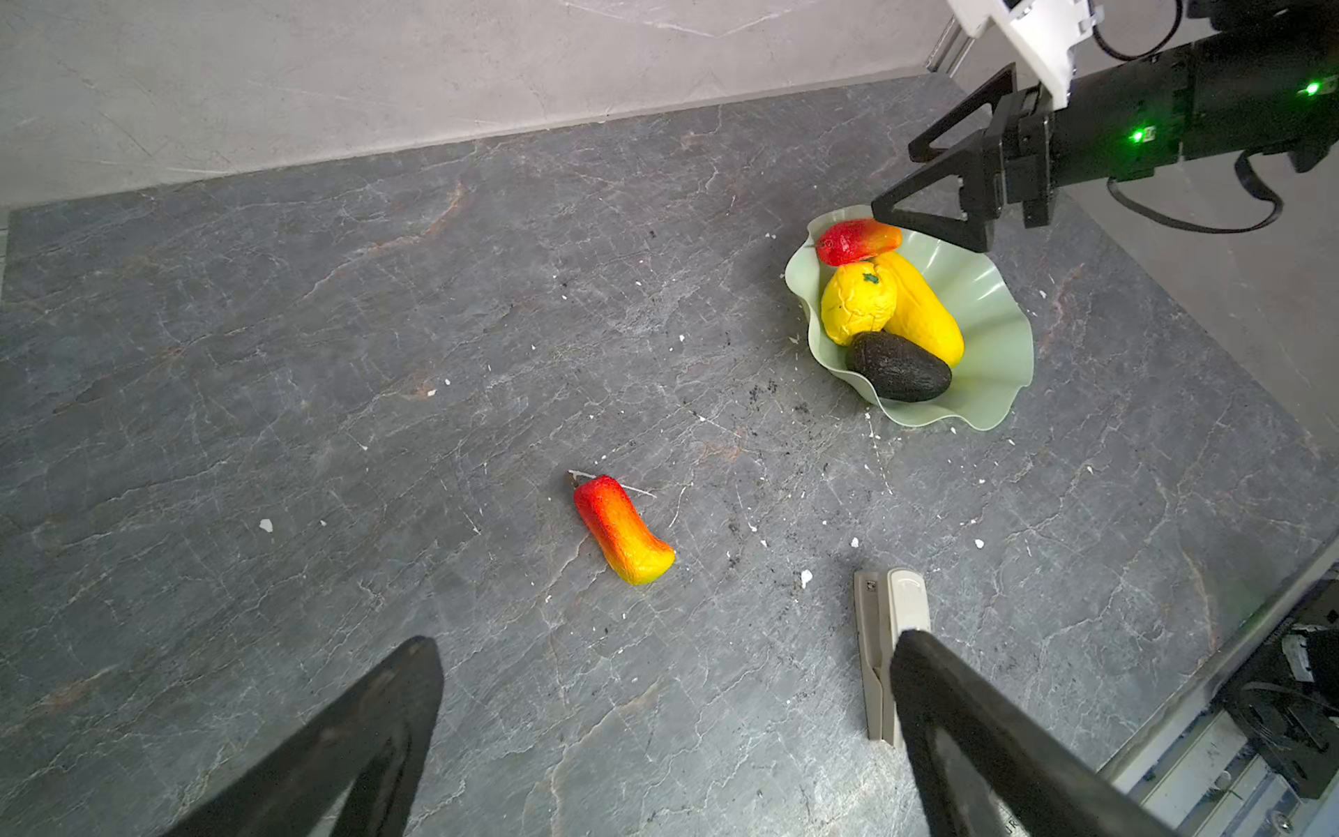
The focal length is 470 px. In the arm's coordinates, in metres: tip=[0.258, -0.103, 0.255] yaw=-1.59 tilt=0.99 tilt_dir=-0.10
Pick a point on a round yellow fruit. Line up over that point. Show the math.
Round yellow fruit: pixel (862, 291)
Spot straight below the gripper: (615, 686)
Error right in the image ≈ 0.198 m
Error up in the image ≈ 0.279 m
Image right, in the arm's axes = (cos(yaw), sin(yaw)) = (cos(-1.59), sin(-1.59)) = (-0.019, -1.000)
Image up, in the arm's axes = (-sin(yaw), cos(yaw)) = (1.000, -0.019)
Move = error right × image right + error up × image up = 0.198 × (-0.019, -1.000) + 0.279 × (1.000, -0.019) = (0.275, -0.203) m
Goal = tip + move = (0.258, -0.103) + (0.275, -0.203) = (0.533, -0.306) m
Length of the move = √(0.275² + (-0.203)²) = 0.342 m
Lined up to begin with (within 0.02 m)? 0.342 ≥ 0.02, so no
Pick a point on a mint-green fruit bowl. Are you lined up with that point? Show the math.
Mint-green fruit bowl: pixel (992, 373)
Spot straight below the gripper: (615, 686)
Error right in the image ≈ 0.327 m
Error up in the image ≈ 0.227 m
Image right, in the arm's axes = (cos(yaw), sin(yaw)) = (cos(-1.59), sin(-1.59)) = (-0.019, -1.000)
Image up, in the arm's axes = (-sin(yaw), cos(yaw)) = (1.000, -0.019)
Move = error right × image right + error up × image up = 0.327 × (-0.019, -1.000) + 0.227 × (1.000, -0.019) = (0.221, -0.331) m
Goal = tip + move = (0.258, -0.103) + (0.221, -0.331) = (0.479, -0.434) m
Length of the move = √(0.221² + (-0.331)²) = 0.398 m
Lined up (within 0.02 m)? 0.398 ≥ 0.02, so no
